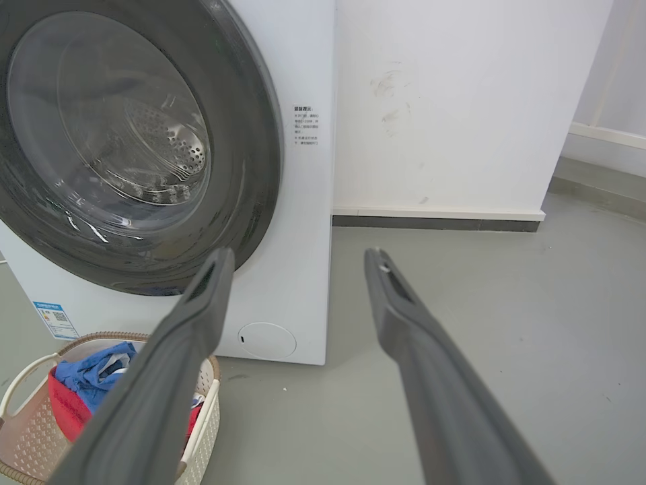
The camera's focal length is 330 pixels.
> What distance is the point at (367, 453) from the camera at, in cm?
56.6 centimetres
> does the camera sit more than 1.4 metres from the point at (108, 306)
No
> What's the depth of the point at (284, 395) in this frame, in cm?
64.4 centimetres
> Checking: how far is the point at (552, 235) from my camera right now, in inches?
44.9 inches
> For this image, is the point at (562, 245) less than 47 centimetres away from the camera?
No
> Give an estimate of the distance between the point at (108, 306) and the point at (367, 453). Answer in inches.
21.3 inches
